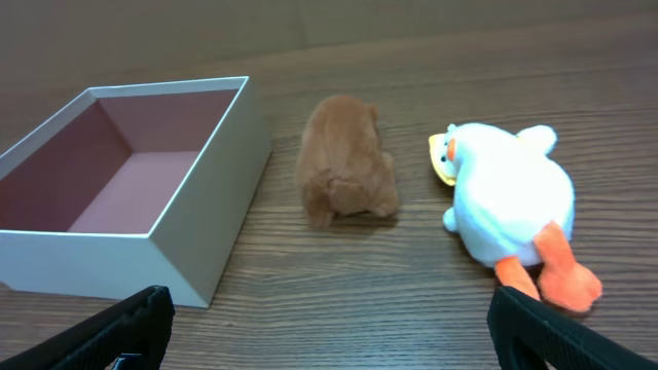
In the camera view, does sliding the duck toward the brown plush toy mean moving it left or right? Left
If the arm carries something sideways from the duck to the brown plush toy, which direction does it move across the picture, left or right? Left
